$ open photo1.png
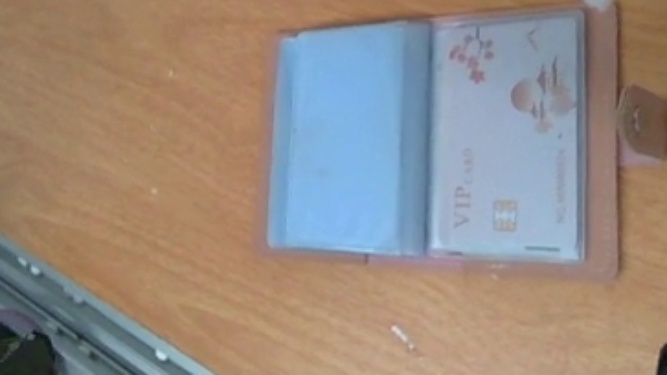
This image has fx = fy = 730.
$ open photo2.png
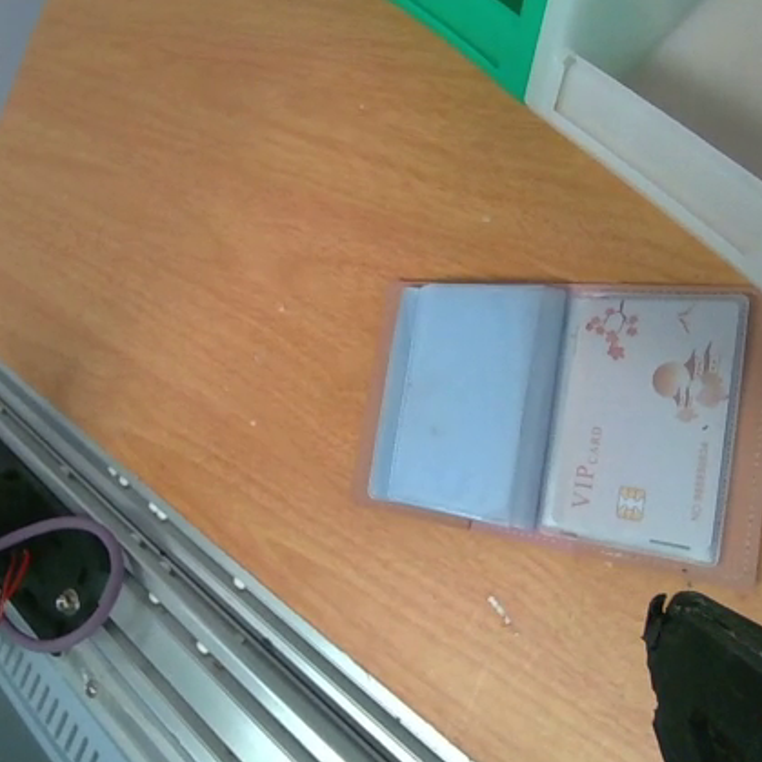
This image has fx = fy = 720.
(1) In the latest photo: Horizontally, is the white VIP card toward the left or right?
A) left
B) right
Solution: B
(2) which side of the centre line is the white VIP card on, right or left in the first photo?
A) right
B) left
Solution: A
